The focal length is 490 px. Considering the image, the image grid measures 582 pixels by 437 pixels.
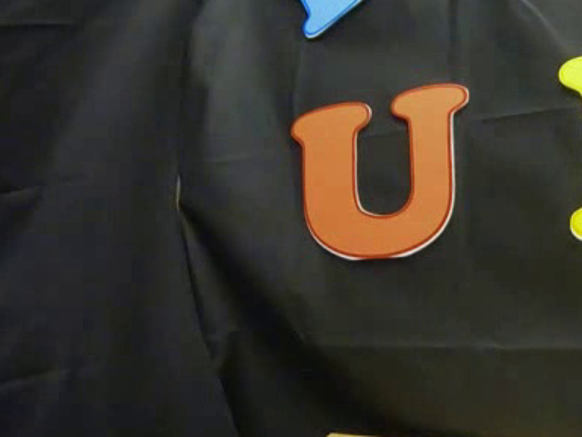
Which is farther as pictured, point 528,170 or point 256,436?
point 256,436

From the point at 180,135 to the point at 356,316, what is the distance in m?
0.555

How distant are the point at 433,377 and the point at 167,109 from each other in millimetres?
776

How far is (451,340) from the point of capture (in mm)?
657

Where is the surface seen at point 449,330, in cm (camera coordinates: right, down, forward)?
(23.0, 18.6, 65.9)

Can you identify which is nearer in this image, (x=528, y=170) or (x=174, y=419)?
(x=528, y=170)

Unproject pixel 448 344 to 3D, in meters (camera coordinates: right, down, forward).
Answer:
(0.227, 0.209, 0.659)

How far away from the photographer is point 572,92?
0.564 m

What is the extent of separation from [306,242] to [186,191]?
0.293 meters

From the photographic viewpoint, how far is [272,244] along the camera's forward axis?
33.74 inches

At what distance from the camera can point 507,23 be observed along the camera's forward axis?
641 millimetres

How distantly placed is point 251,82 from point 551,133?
57.1 centimetres

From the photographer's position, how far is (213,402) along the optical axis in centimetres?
92.7

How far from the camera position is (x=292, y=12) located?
91.9 cm

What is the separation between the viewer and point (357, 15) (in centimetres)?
81.9

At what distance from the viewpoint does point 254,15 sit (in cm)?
94.9

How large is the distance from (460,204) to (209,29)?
70.6 cm

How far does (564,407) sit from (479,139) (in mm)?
462

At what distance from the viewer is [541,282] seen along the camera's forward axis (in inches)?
22.63

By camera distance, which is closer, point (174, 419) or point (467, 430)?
point (467, 430)

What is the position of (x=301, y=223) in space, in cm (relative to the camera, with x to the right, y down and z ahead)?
(1.9, 0.9, 84.9)
